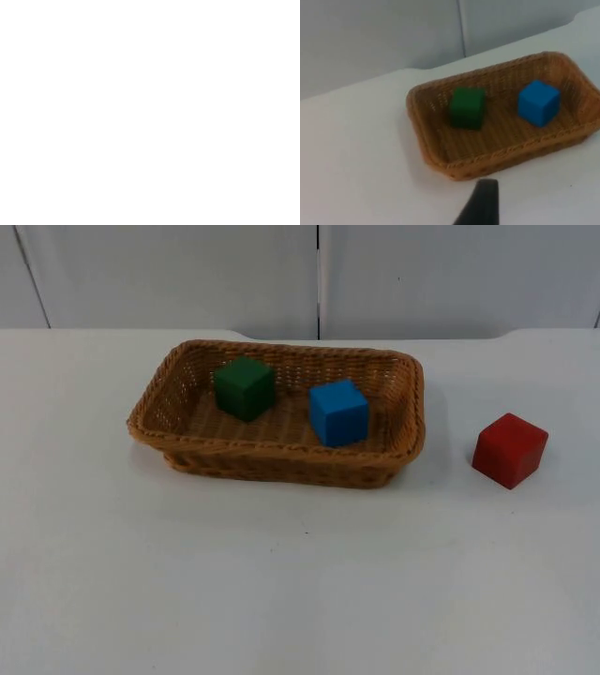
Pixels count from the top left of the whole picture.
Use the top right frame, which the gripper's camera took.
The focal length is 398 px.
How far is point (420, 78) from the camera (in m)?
0.77
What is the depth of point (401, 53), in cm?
77.6
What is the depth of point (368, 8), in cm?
69.1
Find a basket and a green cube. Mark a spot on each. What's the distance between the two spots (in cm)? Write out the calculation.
Basket: at (502, 157), depth ≈ 54.3 cm
Green cube: at (468, 107), depth ≈ 61.9 cm
Difference in the image plane ≈ 8.5 cm
Depth difference = 61.9 − 54.3 = 7.6 cm
Total distance = √(difference in the image plane² + depth difference²) = √(8.5² + 7.6²) = 11.4 cm
